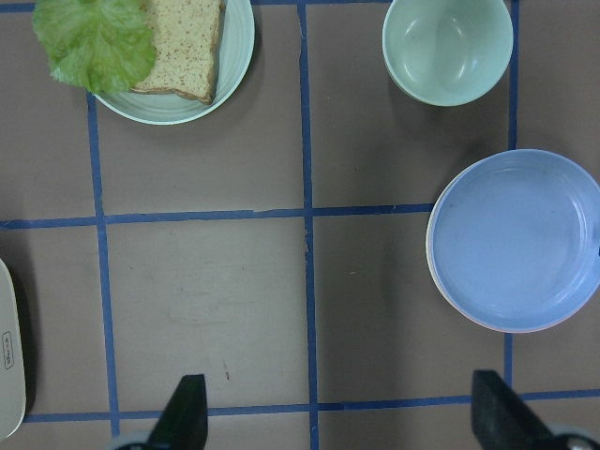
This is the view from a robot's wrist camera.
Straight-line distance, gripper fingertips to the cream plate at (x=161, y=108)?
40.9 centimeters.
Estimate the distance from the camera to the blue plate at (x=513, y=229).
50.8 centimeters.
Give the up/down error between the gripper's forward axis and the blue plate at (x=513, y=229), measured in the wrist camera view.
Up by 1.5 centimeters.
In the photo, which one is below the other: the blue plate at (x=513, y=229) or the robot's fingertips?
The robot's fingertips.
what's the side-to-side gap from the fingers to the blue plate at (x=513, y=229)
Right by 23.1 centimeters.
